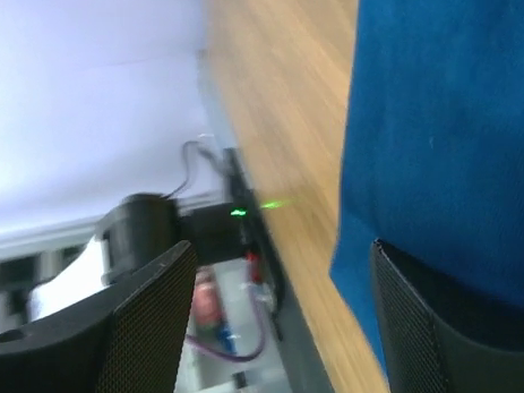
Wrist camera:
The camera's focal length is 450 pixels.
How far am I from the cloth at (500, 152), measured at the fingertips? Reply in plain English.
=> From the end effector fingertips to the cloth at (500, 152) it is 78 mm.
